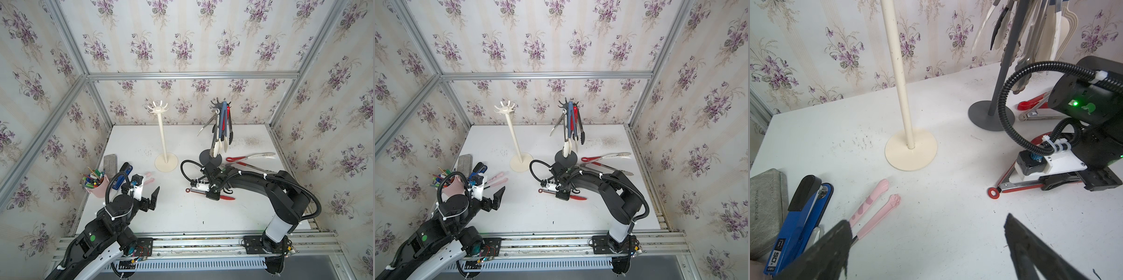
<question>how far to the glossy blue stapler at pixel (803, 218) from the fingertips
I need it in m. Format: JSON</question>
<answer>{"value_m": 0.302}</answer>
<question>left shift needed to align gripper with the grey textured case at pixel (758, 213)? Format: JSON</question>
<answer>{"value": true}</answer>
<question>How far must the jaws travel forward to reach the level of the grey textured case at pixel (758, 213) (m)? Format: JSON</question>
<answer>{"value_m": 0.136}</answer>
